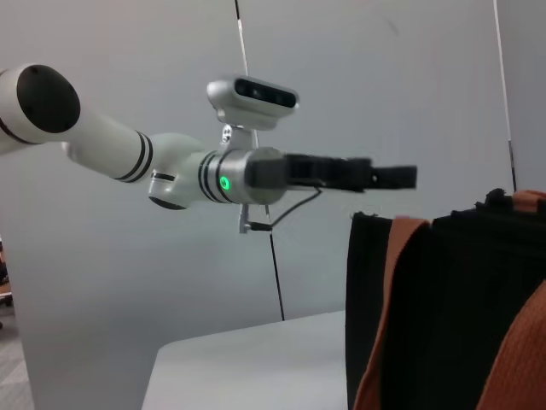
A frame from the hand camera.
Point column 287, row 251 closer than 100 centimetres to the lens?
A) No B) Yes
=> B
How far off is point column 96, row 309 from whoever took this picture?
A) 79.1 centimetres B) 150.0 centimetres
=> A
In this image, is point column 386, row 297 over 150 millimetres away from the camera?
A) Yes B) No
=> A
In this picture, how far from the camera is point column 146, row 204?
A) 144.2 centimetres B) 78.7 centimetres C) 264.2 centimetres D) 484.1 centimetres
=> B
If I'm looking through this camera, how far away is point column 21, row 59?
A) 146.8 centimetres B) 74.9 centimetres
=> B
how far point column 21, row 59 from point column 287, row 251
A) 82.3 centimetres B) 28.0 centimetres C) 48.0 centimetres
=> C
